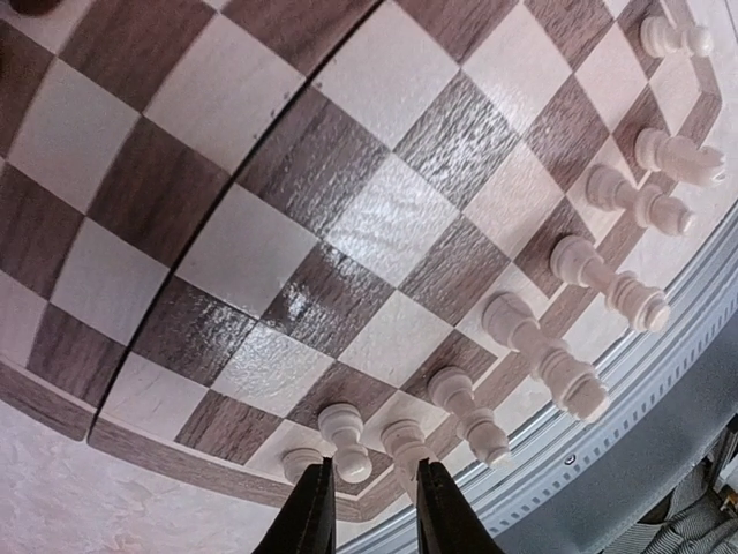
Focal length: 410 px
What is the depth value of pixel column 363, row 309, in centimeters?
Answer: 12.6 cm, roughly.
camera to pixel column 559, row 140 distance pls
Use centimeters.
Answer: 11.9 cm from the camera.
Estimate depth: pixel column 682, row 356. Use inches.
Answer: Its depth is about 10.5 in.
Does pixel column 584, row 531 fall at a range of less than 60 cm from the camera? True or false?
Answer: True.
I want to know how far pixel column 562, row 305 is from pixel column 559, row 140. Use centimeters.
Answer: Around 6.9 cm, point to point.
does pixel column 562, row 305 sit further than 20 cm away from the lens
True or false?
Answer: False.
